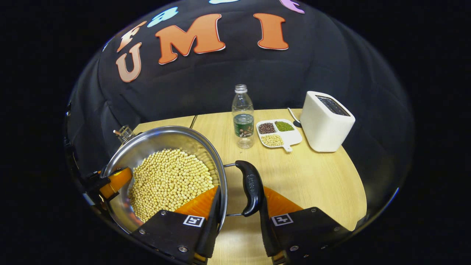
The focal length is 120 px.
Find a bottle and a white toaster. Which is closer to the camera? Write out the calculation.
Bottle: at (243, 106), depth: about 28.6 cm
White toaster: at (328, 120), depth: about 24.6 cm
Depths: 24.6 < 28.6
Closer to the camera: white toaster
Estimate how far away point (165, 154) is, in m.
0.22
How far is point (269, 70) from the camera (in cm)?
45.8
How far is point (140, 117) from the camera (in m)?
0.60
